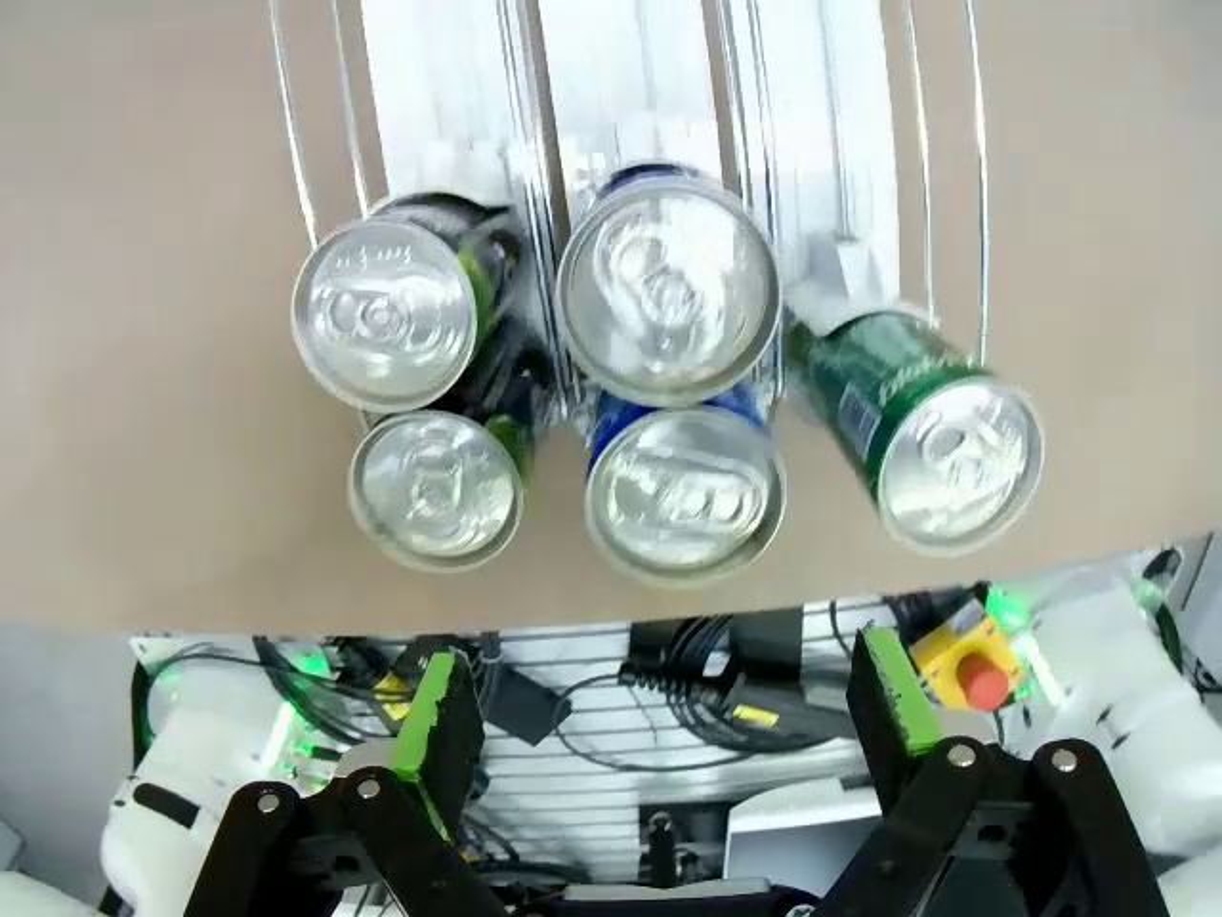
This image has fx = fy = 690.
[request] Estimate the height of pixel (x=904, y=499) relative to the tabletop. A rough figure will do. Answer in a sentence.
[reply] Its height is 14 centimetres.
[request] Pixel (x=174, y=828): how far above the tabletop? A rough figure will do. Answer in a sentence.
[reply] Its height is 6 centimetres.
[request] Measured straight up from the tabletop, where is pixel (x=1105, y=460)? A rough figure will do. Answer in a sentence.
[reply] Its height is 0 centimetres.
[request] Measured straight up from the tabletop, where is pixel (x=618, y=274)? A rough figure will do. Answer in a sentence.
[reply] It's 14 centimetres up.
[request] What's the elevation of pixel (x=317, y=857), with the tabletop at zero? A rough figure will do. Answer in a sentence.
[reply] Its height is 24 centimetres.
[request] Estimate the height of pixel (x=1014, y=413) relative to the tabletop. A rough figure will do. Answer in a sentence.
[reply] Its height is 14 centimetres.
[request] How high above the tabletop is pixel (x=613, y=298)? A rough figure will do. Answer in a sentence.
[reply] Its height is 14 centimetres.
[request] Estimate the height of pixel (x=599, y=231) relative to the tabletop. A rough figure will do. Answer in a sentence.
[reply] It's 14 centimetres up.
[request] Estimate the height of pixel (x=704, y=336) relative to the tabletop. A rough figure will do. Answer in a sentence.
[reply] It's 14 centimetres up.
